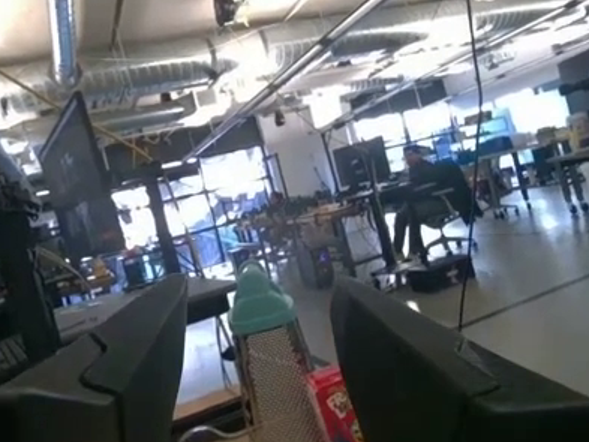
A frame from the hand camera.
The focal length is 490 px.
Input: Check whether the distance from the camera to the spot at (366, 93) is below 1200cm.
Output: Yes
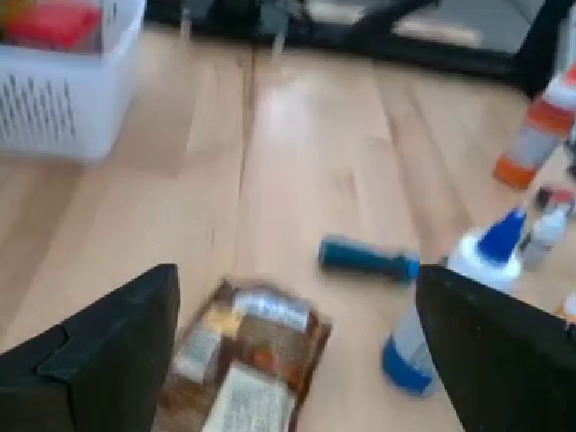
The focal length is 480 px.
Input: Check whether the distance from the camera to the spot at (141, 223) is below 64cm.
Output: Yes
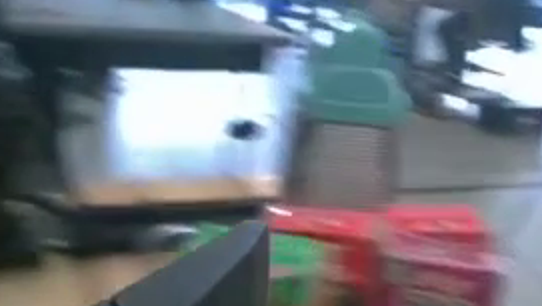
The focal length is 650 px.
Input: Check whether the distance from the camera to the spot at (327, 263) is below 100cm.
Output: Yes
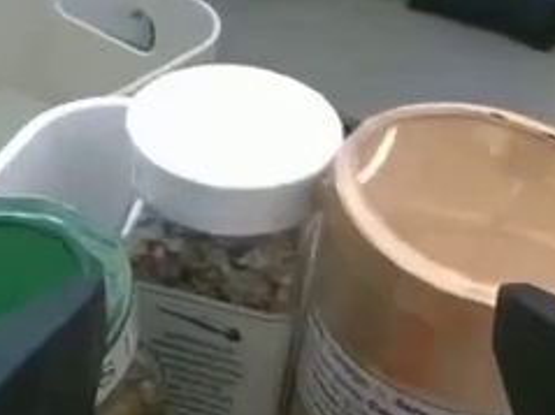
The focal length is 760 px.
Input: Check whether the distance from the camera to the spot at (5, 279) is below 6.7cm.
Output: No
